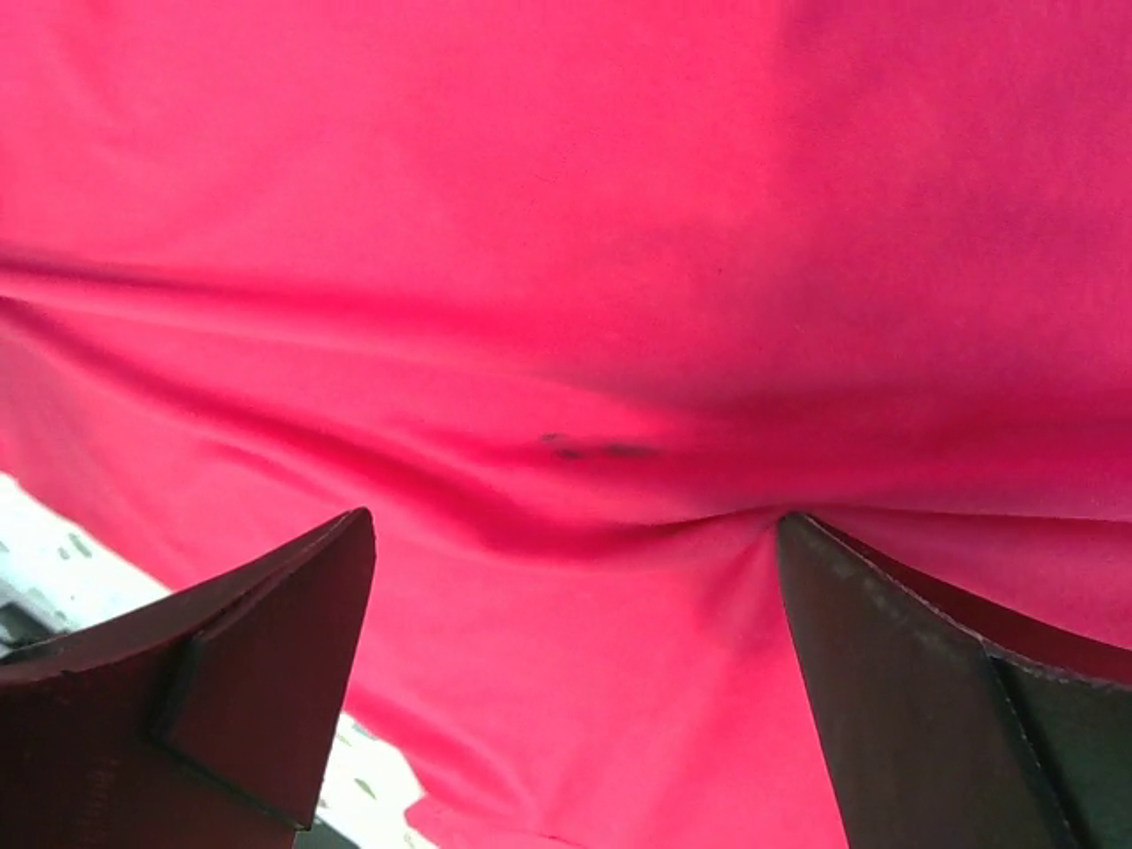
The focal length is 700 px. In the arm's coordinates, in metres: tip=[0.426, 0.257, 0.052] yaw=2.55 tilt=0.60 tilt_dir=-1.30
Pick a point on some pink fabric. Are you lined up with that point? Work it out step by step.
Pink fabric: pixel (584, 287)
Where the gripper would land if it went straight down: (637, 449)
Gap right in the picture ≈ -0.014 m
Gap up in the picture ≈ 0.041 m
Picture right, in the arm's axes = (cos(yaw), sin(yaw)) = (cos(2.55), sin(2.55)) = (-0.830, 0.558)
Picture up, in the arm's axes = (-sin(yaw), cos(yaw)) = (-0.558, -0.830)
Move = gap right * picture right + gap up * picture up = -0.014 * (-0.830, 0.558) + 0.041 * (-0.558, -0.830) = (-0.011, -0.042) m
Goal = tip + move = (0.426, 0.257) + (-0.011, -0.042) = (0.415, 0.215) m
Length of the move = sqrt((-0.011)^2 + (-0.042)^2) = 0.043 m
Lined up (within 0.02 m)? 0.043 >= 0.02, so no
